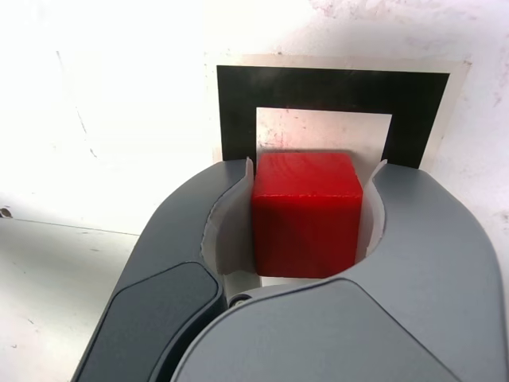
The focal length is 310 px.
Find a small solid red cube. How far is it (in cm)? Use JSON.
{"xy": [306, 200], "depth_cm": 11.2}
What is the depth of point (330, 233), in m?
0.115
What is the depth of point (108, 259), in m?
0.230
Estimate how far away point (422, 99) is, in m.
0.132
